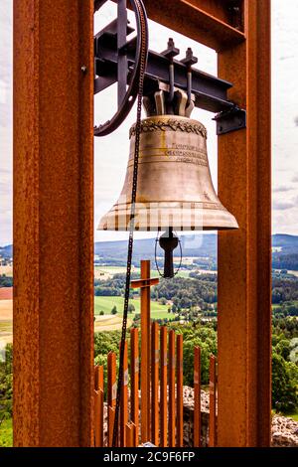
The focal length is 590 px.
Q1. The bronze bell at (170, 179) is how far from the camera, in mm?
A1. Depth: 2336mm.

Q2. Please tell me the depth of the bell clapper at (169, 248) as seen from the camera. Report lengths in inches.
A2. Approximately 100.0in.

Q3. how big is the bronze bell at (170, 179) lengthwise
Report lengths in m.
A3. around 0.747m

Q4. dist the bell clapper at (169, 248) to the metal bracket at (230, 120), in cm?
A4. Straight line: 71.9cm.

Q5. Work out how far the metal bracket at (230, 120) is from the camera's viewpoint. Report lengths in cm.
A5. Looks like 279.8cm.

